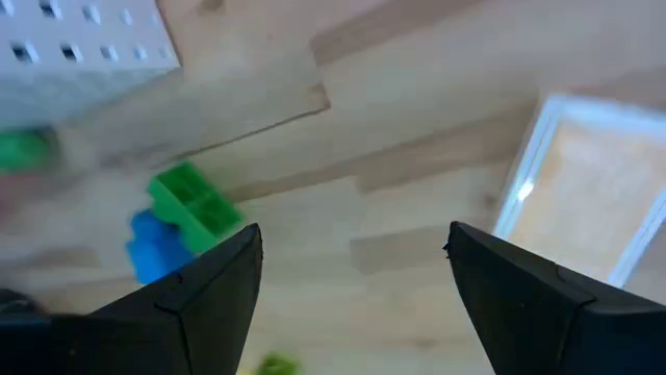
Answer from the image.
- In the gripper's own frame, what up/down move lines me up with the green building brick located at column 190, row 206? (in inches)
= down 1.6
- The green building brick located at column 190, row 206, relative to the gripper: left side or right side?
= left
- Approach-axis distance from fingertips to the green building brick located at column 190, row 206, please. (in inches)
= 4.6
